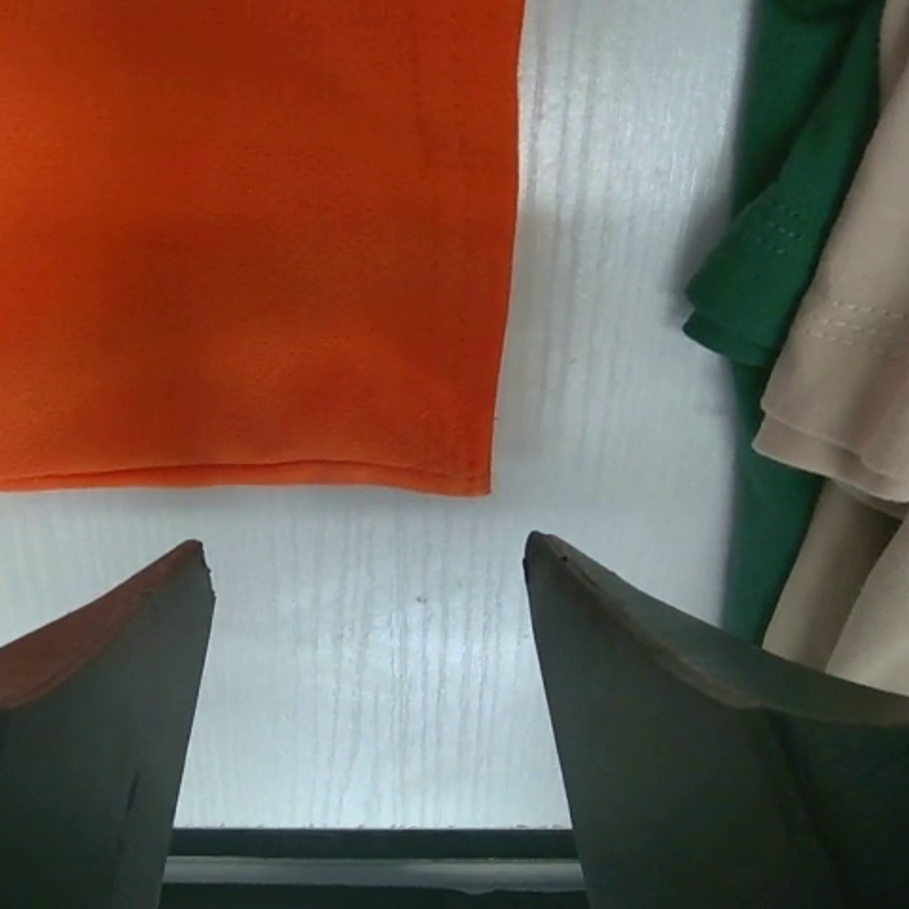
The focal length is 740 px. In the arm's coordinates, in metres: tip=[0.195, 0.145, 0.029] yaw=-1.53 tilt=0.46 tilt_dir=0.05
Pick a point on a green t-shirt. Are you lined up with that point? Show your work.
Green t-shirt: at (771, 190)
Where the gripper would land: (372, 502)
Gap right in the image ≈ 0.071 m
Gap up in the image ≈ 0.068 m
Image right, in the arm's axes = (cos(yaw), sin(yaw)) = (cos(-1.53), sin(-1.53)) = (0.041, -0.999)
Image up, in the arm's axes = (-sin(yaw), cos(yaw)) = (0.999, 0.041)
Move = gap right * image right + gap up * image up = 0.071 * (0.041, -0.999) + 0.068 * (0.999, 0.041) = (0.071, -0.068) m
Goal = tip + move = (0.195, 0.145) + (0.071, -0.068) = (0.266, 0.077) m
Distance to move = sqrt(0.071^2 + (-0.068)^2) = 0.098 m
Lined up (within 0.02 m)? 0.098 >= 0.02, so no
